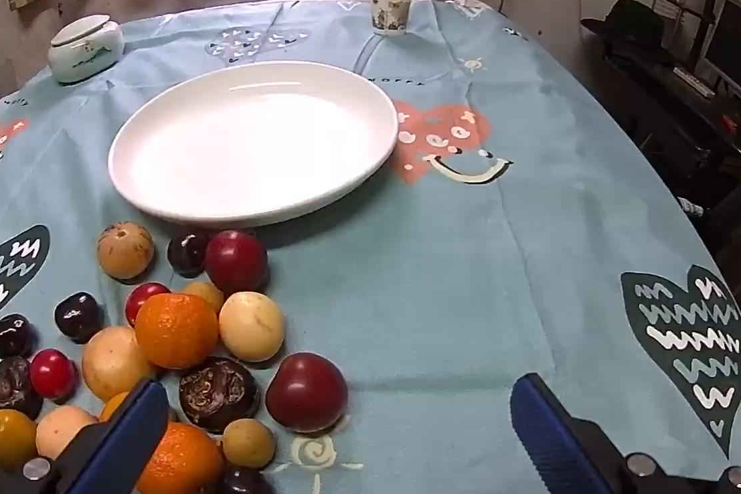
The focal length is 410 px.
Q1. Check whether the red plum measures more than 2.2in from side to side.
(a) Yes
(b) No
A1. (b)

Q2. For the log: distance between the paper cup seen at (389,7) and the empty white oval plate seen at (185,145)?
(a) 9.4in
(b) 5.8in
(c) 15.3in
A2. (c)

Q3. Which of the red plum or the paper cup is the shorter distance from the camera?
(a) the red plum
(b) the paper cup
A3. (a)

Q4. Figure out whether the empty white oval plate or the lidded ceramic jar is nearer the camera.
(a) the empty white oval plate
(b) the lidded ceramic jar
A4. (a)

